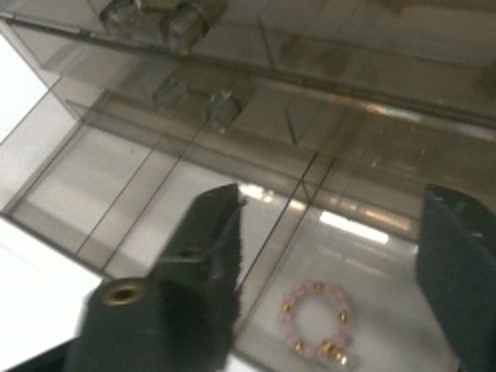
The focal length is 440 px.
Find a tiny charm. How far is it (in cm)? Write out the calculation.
Location: (331, 353)
Endpoints: (312, 282), (319, 358)
Apparent size = sqrt((319 - 312)^2 + (358 - 282)^2) = 76 px
Real size: about 2.7 cm
Distance = focal length * real size / apparent size = 440 * 2.7 / 76 = 15.6 cm
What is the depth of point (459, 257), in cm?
8.3
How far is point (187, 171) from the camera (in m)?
0.21
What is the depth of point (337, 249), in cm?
17.0
